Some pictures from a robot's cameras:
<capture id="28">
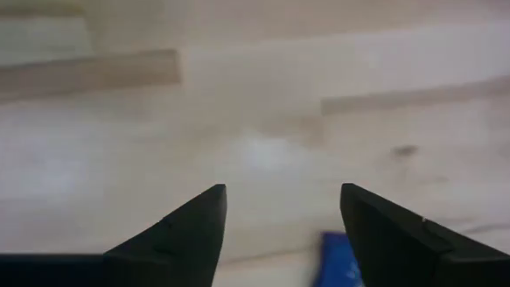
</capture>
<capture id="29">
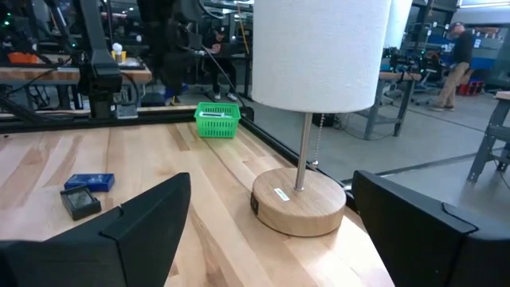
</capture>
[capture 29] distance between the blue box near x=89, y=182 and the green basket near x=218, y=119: 12.3 in.
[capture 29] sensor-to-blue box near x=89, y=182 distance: 15.6 in.
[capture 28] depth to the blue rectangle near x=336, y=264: 8.5 in.
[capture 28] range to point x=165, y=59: 7.3 in.
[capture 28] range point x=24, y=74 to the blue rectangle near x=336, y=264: 9.9 in.
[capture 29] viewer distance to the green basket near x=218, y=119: 25.0 in.
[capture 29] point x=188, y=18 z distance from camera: 18.3 in.
